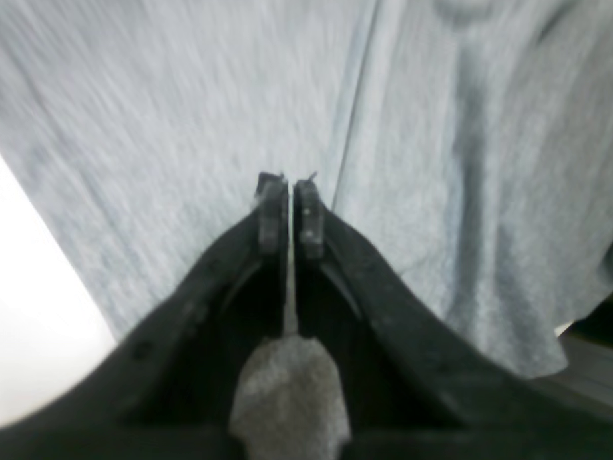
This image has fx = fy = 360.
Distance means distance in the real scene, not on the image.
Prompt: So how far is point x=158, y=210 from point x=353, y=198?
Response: ~99 millimetres

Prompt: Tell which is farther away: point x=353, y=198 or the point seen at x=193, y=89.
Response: point x=353, y=198

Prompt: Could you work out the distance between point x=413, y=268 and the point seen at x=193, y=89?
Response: ~151 millimetres

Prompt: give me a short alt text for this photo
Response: Dark gripper fingers, nearly closed, over a rumpled grey cloth on a white surface.

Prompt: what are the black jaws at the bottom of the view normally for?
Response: They're for gripping and picking up objects.

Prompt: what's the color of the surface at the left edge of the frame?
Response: plain white

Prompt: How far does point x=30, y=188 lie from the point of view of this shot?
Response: ~145 millimetres

